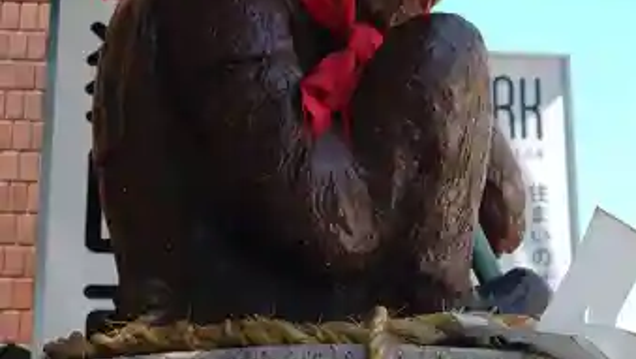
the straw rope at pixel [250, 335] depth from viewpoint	2.5 m.
